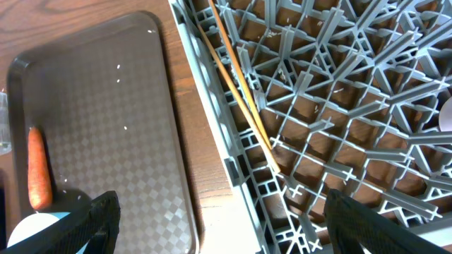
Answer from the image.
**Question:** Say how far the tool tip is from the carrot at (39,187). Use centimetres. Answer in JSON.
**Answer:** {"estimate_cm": 41.0}

